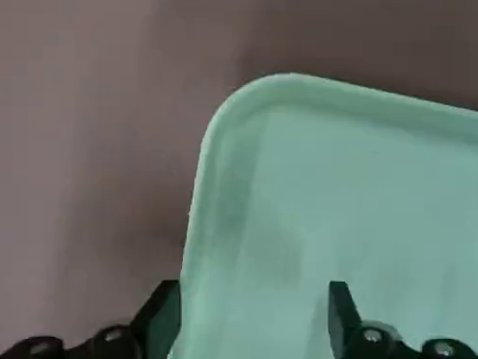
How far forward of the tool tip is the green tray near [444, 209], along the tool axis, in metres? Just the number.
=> 0.015
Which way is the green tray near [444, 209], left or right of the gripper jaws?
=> right
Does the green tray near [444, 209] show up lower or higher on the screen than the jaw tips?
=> higher
